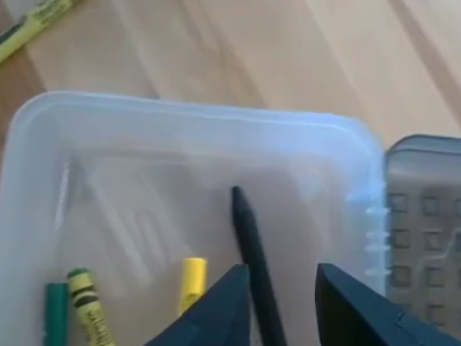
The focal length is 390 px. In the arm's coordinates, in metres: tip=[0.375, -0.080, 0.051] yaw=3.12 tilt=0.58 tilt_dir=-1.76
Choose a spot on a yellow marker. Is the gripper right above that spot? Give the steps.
Yellow marker: at (194, 281)
Going straight down, the gripper lands at: (253, 284)
Error right in the image ≈ -0.025 m
Error up in the image ≈ 0.000 m
Image right, in the arm's axes = (cos(yaw), sin(yaw)) = (cos(3.12), sin(3.12)) = (-1.000, 0.022)
Image up, in the arm's axes = (-sin(yaw), cos(yaw)) = (-0.022, -1.000)
Move = error right × image right + error up × image up = -0.025 × (-1.000, 0.022) + 0.000 × (-0.022, -1.000) = (0.025, -0.001) m
Target = tip + move = (0.375, -0.080) + (0.025, -0.001) = (0.400, -0.081) m
Length of the move = √(0.025² + (-0.001)²) = 0.025 m
Lined up (within 0.02 m)? 0.025 ≥ 0.02, so no
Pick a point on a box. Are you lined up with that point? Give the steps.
Box: at (25, 224)
Going straight down, the gripper lands at: (253, 284)
Error right in the image ≈ -0.091 m
Error up in the image ≈ 0.022 m
Image right, in the arm's axes = (cos(yaw), sin(yaw)) = (cos(3.12), sin(3.12)) = (-1.000, 0.022)
Image up, in the arm's axes = (-sin(yaw), cos(yaw)) = (-0.022, -1.000)
Move = error right × image right + error up × image up = -0.091 × (-1.000, 0.022) + 0.022 × (-0.022, -1.000) = (0.091, -0.024) m
Target = tip + move = (0.375, -0.080) + (0.091, -0.024) = (0.466, -0.104) m
Length of the move = √(0.091² + (-0.024)²) = 0.094 m
Lined up (within 0.02 m)? 0.094 ≥ 0.02, so no
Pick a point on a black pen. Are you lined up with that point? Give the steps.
Black pen: at (251, 255)
Going straight down, the gripper lands at: (253, 284)
Error right in the image ≈ -0.001 m
Error up in the image ≈ 0.012 m
Image right, in the arm's axes = (cos(yaw), sin(yaw)) = (cos(3.12), sin(3.12)) = (-1.000, 0.022)
Image up, in the arm's axes = (-sin(yaw), cos(yaw)) = (-0.022, -1.000)
Move = error right × image right + error up × image up = -0.001 × (-1.000, 0.022) + 0.012 × (-0.022, -1.000) = (0.001, -0.012) m
Target = tip + move = (0.375, -0.080) + (0.001, -0.012) = (0.376, -0.092) m
Length of the move = √(0.001² + (-0.012)²) = 0.012 m
Lined up (within 0.02 m)? 0.012 < 0.02, so yes
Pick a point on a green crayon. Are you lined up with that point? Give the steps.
Green crayon: at (56, 319)
Going straight down, the gripper lands at: (253, 284)
Error right in the image ≈ -0.077 m
Error up in the image ≈ -0.015 m
Image right, in the arm's axes = (cos(yaw), sin(yaw)) = (cos(3.12), sin(3.12)) = (-1.000, 0.022)
Image up, in the arm's axes = (-sin(yaw), cos(yaw)) = (-0.022, -1.000)
Move = error right × image right + error up × image up = -0.077 × (-1.000, 0.022) + (-0.015) × (-0.022, -1.000) = (0.077, 0.013) m
Target = tip + move = (0.375, -0.080) + (0.077, 0.013) = (0.452, -0.067) m
Length of the move = √(0.077² + 0.013²) = 0.078 m
Lined up (within 0.02 m)? 0.078 ≥ 0.02, so no
